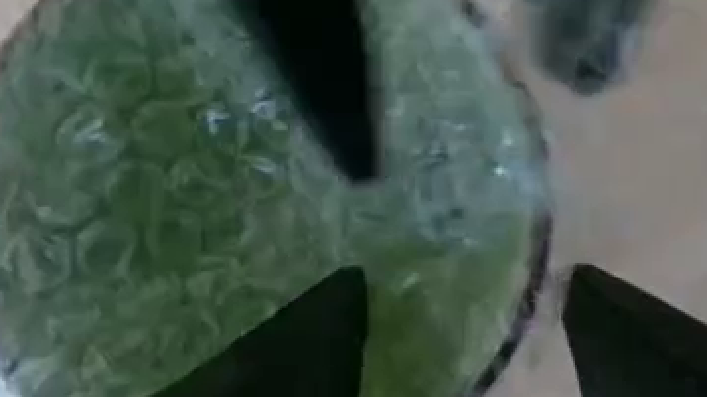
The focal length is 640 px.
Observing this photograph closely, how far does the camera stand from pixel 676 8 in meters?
0.187

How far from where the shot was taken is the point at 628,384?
0.080 m

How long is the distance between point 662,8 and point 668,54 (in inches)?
0.56

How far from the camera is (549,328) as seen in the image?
18.7cm

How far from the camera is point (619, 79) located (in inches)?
7.39

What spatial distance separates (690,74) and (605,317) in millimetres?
132

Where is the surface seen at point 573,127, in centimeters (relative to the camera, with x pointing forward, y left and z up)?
(18.8, -6.7, 2.1)

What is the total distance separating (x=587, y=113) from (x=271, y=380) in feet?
0.498

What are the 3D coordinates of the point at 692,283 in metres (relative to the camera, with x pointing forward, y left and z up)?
(0.183, -0.101, -0.025)

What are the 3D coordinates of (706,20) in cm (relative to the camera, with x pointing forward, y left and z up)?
(18.6, -10.8, 5.5)

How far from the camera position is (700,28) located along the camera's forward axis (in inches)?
7.33

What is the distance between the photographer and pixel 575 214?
0.187 metres

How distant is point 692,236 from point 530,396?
0.223ft

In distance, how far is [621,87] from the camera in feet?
0.616

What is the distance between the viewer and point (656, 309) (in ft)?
0.272

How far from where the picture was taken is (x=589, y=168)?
18.7cm
